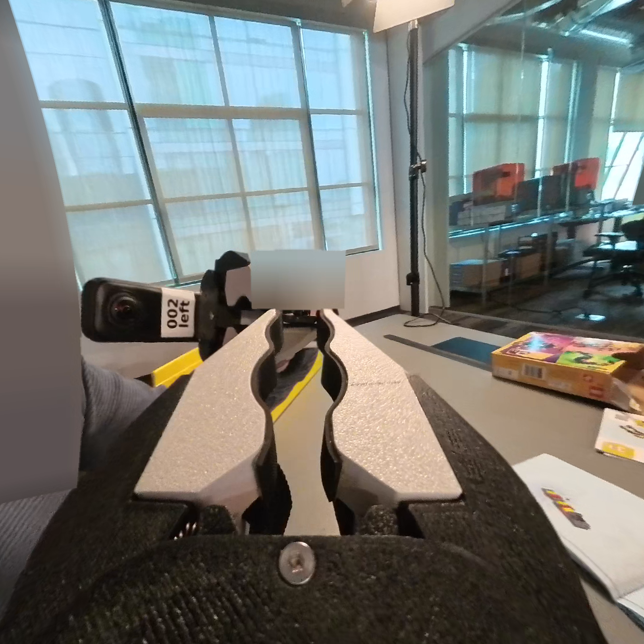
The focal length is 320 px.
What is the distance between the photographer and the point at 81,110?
229.9 centimetres

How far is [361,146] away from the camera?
3.53 m

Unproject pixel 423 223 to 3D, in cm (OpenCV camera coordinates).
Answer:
(106.5, -104.0, 361.8)

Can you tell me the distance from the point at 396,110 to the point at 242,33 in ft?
5.19

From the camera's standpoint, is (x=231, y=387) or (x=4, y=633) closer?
(x=4, y=633)

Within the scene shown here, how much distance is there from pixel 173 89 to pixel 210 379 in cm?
331.0

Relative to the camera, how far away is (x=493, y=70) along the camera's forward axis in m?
4.25

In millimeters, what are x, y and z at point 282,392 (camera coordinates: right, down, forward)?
(-36, 62, 271)

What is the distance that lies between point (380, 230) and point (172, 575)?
3893 millimetres

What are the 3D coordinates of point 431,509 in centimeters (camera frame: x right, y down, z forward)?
(2.1, 3.6, 6.1)

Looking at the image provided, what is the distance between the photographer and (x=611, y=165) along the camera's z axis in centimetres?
470.8

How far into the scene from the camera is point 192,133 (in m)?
2.70

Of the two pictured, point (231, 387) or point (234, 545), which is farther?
point (231, 387)

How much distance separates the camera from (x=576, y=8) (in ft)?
11.16

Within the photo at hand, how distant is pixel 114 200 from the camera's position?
8.102 ft

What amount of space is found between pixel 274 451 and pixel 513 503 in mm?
52

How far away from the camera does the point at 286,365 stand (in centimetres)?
23.2

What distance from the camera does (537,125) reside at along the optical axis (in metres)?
4.82

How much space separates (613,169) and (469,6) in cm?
332.6

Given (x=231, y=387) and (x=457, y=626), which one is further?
(x=231, y=387)

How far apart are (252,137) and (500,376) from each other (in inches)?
121.73
